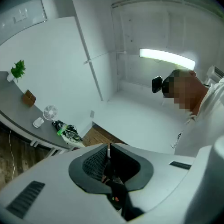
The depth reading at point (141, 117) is 6 ft.
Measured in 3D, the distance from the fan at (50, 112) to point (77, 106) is 4 ft.
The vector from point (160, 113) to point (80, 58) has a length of 9 ft.
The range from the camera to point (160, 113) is 6 ft.
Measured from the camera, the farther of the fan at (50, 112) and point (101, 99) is point (101, 99).
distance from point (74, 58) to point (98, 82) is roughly 3 ft
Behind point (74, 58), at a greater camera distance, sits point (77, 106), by 2 ft.
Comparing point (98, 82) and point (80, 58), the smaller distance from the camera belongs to point (80, 58).
